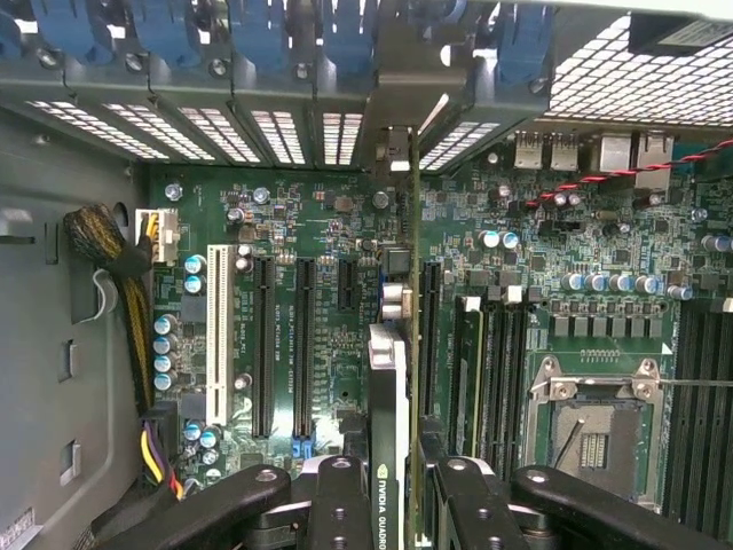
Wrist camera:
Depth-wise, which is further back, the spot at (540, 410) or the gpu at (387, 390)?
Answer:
the spot at (540, 410)
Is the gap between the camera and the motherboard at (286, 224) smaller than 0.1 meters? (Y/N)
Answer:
N
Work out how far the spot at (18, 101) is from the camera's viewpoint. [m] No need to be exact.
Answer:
~0.12 meters
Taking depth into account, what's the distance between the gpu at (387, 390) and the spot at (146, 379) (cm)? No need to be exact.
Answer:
~14 centimeters
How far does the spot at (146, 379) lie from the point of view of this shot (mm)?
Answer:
~218 millimeters
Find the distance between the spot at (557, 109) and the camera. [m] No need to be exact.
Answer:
~0.18 meters
